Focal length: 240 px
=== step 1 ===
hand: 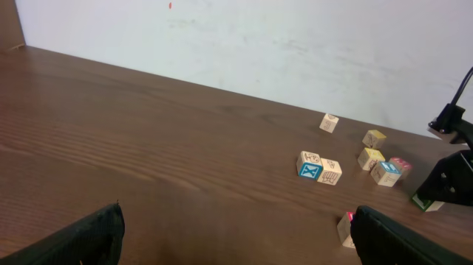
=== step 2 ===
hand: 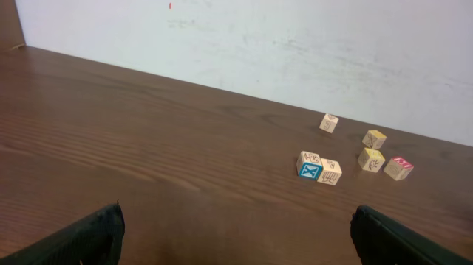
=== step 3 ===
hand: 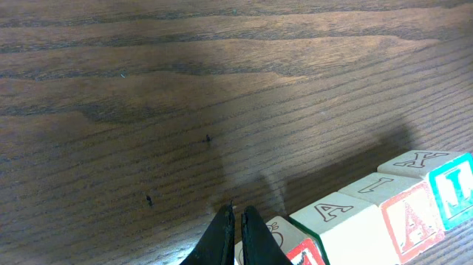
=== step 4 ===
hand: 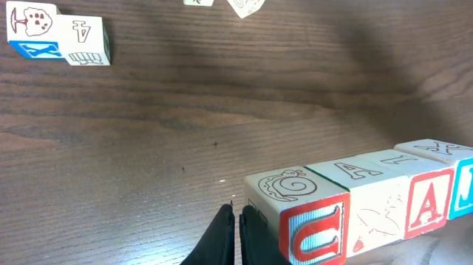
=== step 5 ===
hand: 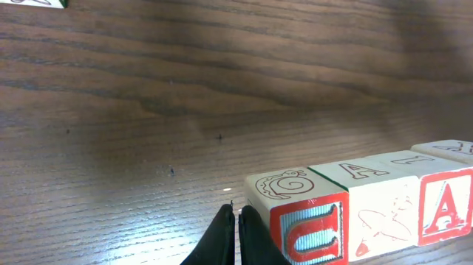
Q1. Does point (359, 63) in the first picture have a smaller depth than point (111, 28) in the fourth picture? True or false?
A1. False.

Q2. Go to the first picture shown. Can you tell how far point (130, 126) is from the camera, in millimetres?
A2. 404 millimetres.

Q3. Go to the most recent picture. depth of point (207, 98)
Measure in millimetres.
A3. 161 millimetres.

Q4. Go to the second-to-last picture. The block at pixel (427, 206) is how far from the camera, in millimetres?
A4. 101 millimetres.

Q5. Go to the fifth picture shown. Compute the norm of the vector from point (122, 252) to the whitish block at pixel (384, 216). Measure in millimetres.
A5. 139 millimetres.

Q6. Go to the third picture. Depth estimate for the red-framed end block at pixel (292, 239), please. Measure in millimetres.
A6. 97 millimetres.

